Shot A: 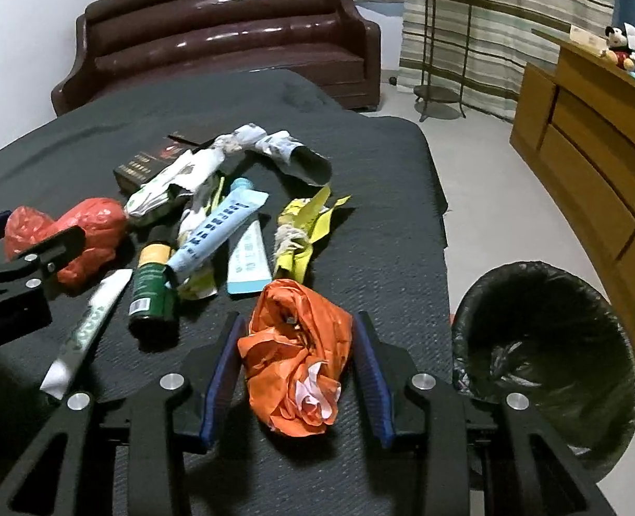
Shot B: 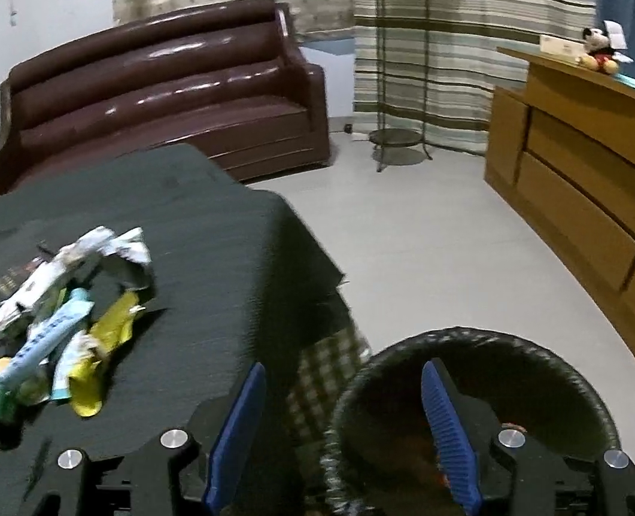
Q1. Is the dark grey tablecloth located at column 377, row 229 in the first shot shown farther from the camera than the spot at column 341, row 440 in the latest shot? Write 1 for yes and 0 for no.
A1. 0

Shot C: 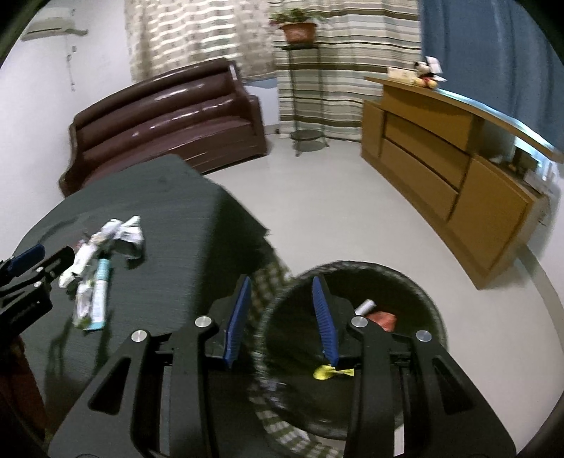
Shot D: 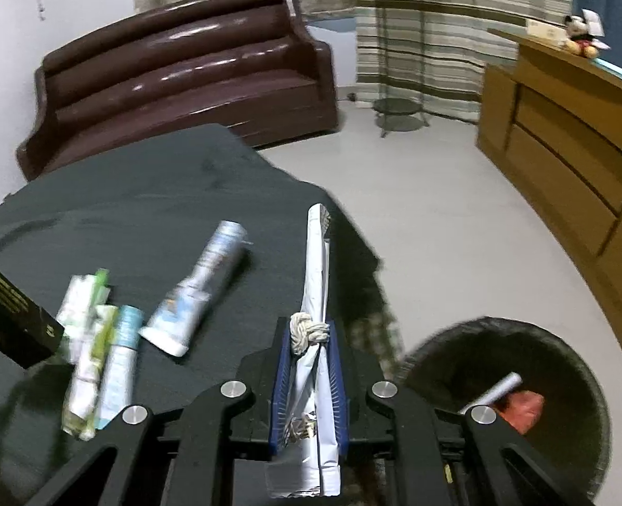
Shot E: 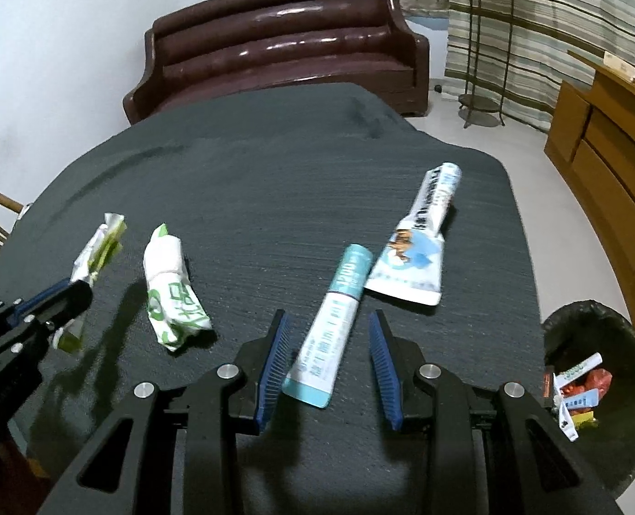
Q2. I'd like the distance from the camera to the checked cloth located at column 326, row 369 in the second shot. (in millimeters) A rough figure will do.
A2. roughly 399 mm

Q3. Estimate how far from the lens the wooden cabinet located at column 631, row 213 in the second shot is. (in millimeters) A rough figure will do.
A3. roughly 693 mm

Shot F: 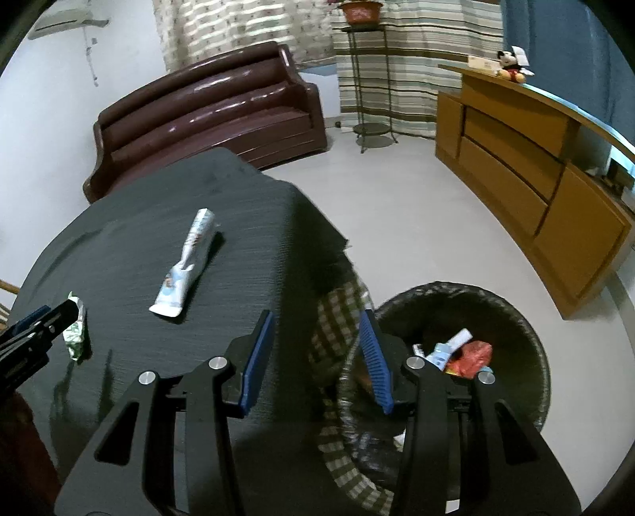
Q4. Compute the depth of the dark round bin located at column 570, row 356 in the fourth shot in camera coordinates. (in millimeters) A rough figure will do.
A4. roughly 225 mm

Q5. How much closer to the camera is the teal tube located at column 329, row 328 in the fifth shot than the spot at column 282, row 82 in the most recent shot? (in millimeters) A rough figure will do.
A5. 1447 mm

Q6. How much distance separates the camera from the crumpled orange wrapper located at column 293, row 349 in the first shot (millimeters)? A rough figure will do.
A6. roughly 106 mm

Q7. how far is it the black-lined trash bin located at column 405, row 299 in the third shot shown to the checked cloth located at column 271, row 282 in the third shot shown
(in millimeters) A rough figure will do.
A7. roughly 236 mm

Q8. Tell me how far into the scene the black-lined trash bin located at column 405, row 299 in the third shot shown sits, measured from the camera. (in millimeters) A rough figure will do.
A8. roughly 258 mm

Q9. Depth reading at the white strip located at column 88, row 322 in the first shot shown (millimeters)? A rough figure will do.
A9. roughly 135 mm

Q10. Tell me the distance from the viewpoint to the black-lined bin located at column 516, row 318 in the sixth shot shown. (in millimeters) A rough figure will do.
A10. roughly 205 mm

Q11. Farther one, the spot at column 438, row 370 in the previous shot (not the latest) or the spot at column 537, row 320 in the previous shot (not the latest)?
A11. the spot at column 537, row 320 in the previous shot (not the latest)

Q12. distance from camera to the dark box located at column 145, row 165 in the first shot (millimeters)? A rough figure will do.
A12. roughly 224 mm

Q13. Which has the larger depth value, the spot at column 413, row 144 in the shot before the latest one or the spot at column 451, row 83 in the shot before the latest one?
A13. the spot at column 451, row 83 in the shot before the latest one

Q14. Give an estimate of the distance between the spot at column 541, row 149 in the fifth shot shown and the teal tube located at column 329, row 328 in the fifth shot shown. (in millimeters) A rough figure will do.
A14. roughly 1759 mm

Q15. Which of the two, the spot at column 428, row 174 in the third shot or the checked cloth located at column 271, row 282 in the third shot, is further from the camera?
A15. the spot at column 428, row 174 in the third shot

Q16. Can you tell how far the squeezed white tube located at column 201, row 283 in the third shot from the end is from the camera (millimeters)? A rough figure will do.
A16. roughly 188 mm

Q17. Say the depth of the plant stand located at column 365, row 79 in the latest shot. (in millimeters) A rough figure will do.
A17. roughly 1428 mm

